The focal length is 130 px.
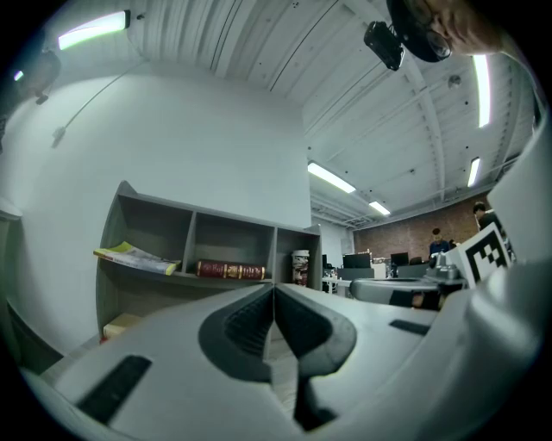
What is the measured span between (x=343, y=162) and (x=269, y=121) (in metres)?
1.80

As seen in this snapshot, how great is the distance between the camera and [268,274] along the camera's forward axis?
485 millimetres

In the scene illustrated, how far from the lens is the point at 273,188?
75.6cm

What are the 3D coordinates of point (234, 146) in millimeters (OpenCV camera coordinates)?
(-248, -442, 697)

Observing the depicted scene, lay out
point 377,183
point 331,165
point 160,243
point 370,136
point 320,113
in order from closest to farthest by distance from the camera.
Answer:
1. point 160,243
2. point 320,113
3. point 370,136
4. point 331,165
5. point 377,183

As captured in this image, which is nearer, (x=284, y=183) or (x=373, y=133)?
(x=284, y=183)

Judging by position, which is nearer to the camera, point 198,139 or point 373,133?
point 198,139

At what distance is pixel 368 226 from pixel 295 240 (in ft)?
16.58

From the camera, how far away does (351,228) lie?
5002 mm

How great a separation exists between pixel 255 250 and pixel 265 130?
859 mm

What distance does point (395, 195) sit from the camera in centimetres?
289.4

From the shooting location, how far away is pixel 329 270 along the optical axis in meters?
2.34

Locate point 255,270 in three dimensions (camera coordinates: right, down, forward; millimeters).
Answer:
(-65, 162, 407)

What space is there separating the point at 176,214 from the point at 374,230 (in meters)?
5.70

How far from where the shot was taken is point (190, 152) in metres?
0.56

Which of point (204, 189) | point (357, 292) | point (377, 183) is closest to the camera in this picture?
point (357, 292)

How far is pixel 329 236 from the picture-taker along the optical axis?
4.40 meters

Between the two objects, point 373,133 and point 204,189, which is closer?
point 204,189

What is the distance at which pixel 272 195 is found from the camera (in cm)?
73.8

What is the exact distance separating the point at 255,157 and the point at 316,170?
136.4 centimetres

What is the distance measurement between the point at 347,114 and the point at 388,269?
256.5cm

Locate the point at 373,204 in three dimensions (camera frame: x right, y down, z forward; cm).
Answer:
(256.3, -42.7, 295.7)

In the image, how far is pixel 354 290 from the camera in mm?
129
